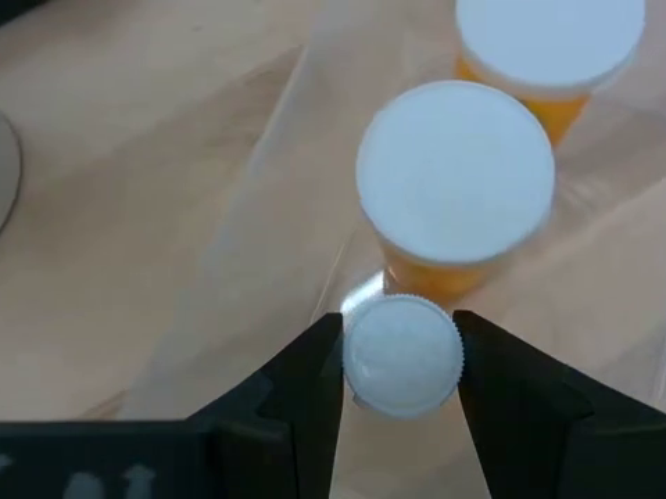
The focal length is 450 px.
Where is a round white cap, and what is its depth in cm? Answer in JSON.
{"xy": [401, 354], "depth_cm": 9.5}
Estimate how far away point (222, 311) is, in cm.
16.9
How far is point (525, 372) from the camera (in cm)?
7.1
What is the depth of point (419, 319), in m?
0.10
